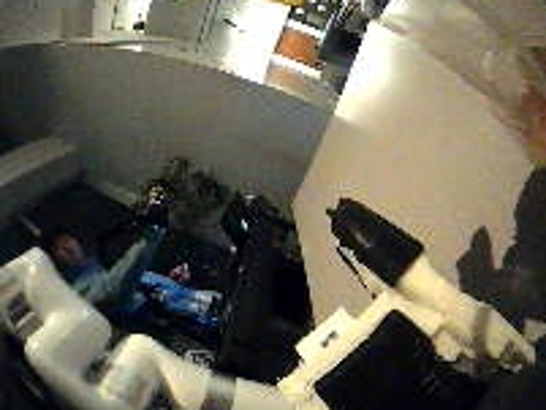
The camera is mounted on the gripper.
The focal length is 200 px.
**How much farther from the camera is the point at (107,161) than the point at (389,137) (centimeters)? No need to be exact. Don't use digits.**
One hundred seventy-seven centimetres

**How much farther from the camera is the point at (207,123) than the point at (93,332) (centimeters)? No need to be exact. Don't use digits.**
One hundred fifty-six centimetres

**How much farther from the camera is the point at (101,164) than the point at (427,82) (centimeters)? No need to be exact. Don't use digits.**
One hundred eighty-eight centimetres

**If I drew a straight line from the point at (389,137) to the point at (411,118), how long would it be (centimeters)? No need to be exact. Don't use digits.**
Five centimetres

**Let me know the depth of the point at (411,118). Use centimeters. No need to be exact. Don't use digits.**
Twenty-six centimetres

